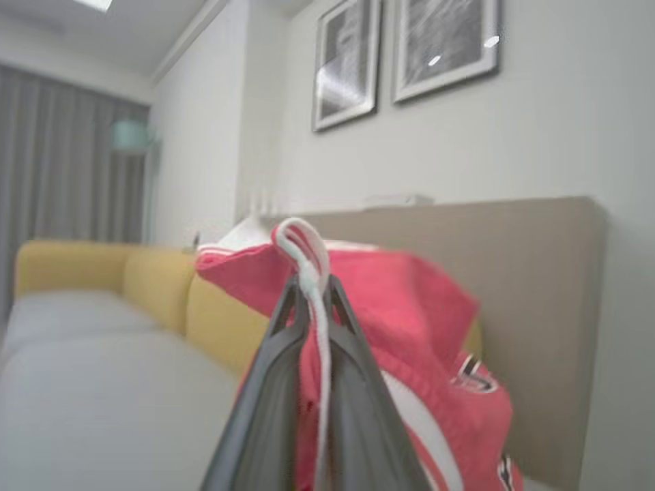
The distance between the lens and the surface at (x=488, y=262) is 82.9 centimetres.
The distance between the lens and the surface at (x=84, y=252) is 218.9 centimetres.
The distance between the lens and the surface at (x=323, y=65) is 161.7 centimetres.
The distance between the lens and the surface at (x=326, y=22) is 161.9 centimetres.
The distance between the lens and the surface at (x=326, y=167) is 151.8 centimetres.
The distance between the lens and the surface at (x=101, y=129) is 293.9 centimetres.
